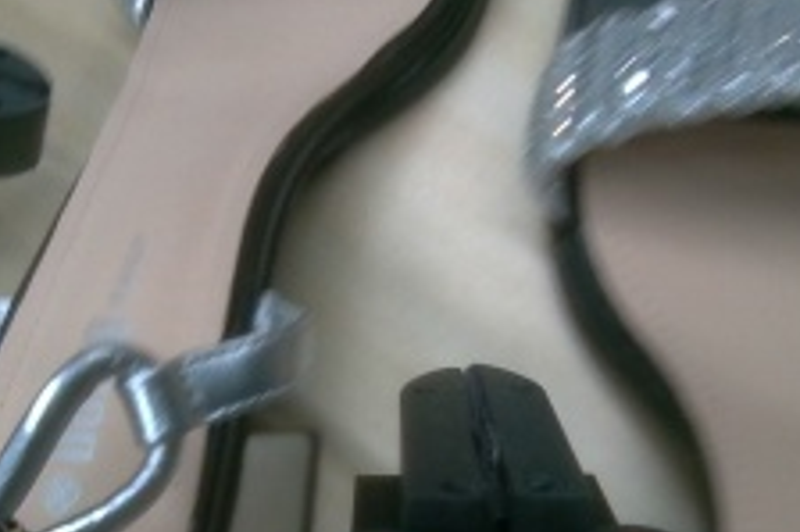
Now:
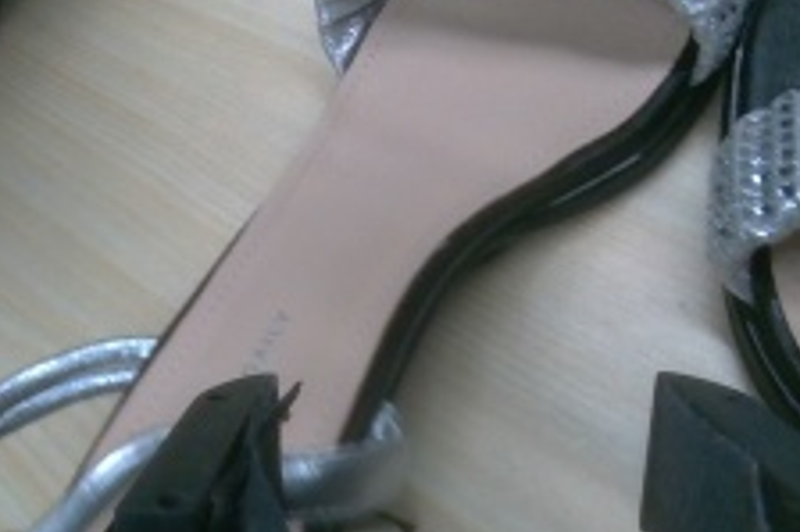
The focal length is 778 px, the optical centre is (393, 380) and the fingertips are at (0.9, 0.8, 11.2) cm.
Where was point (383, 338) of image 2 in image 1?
[241, 248]
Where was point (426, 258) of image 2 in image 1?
[264, 171]
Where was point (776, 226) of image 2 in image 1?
[569, 148]
